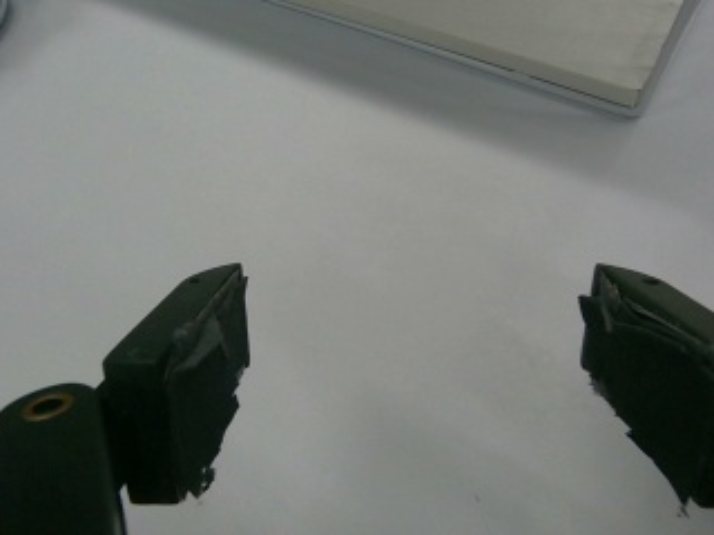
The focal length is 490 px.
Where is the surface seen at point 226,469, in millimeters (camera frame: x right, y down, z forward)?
(-46, 72, 174)

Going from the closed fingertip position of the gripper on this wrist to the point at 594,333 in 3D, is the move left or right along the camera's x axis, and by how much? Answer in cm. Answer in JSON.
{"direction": "right", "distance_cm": 3.3}

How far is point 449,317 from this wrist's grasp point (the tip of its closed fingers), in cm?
8.3

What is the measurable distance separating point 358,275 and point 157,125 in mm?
152

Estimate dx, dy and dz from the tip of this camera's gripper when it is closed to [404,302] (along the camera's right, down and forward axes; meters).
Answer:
(0.007, 0.008, 0.084)

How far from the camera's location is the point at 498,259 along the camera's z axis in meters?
0.199

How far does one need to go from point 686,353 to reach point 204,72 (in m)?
0.290

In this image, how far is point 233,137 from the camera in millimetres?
258

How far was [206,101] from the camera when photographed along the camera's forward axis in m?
0.275

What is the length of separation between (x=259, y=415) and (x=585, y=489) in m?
0.115

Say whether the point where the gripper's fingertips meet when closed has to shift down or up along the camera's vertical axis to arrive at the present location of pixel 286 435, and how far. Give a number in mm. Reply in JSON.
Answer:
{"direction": "down", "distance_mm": 55}

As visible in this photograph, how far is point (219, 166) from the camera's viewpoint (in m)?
0.249

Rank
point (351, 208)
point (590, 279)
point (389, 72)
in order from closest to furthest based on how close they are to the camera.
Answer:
point (590, 279)
point (351, 208)
point (389, 72)

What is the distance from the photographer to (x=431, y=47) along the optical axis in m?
0.262

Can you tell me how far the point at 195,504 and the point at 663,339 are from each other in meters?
0.158

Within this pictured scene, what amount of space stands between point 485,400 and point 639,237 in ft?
0.311

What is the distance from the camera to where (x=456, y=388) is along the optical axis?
0.576 ft

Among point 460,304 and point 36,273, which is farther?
point 36,273

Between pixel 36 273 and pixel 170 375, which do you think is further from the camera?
pixel 36 273

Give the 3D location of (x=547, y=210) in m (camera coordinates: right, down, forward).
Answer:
(0.083, -0.025, 0.207)

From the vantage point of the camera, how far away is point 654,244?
192 millimetres

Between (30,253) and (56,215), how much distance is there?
2.3 centimetres

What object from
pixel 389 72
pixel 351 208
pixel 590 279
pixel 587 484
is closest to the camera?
pixel 587 484

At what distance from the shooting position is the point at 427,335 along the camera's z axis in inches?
7.39

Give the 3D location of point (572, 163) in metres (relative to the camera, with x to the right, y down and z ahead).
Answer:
(0.098, -0.047, 0.217)

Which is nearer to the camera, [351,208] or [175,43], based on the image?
[351,208]

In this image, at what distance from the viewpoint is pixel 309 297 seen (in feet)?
0.669
